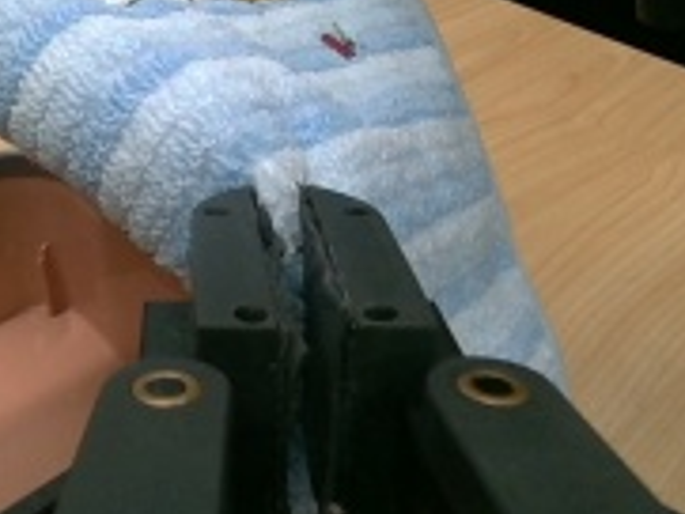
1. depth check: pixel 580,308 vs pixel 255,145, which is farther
Pixel 580,308 is further.
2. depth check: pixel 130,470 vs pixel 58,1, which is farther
Pixel 58,1 is further.
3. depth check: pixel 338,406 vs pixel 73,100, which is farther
Pixel 73,100 is further.
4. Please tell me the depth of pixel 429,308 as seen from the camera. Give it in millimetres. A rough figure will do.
Depth: 84 mm.
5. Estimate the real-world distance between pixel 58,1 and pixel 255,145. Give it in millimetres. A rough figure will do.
That's roughly 50 mm.
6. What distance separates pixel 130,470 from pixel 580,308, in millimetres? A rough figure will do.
Around 378 mm.
